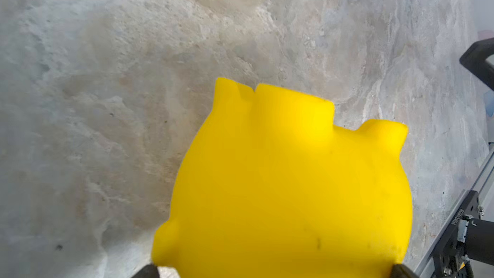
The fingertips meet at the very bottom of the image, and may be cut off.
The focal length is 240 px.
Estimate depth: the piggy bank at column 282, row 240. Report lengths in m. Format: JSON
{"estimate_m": 0.071}
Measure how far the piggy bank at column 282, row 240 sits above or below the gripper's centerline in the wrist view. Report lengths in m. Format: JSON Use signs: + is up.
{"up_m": 0.031}
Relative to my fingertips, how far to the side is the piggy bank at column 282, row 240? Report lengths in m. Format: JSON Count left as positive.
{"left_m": -0.002}
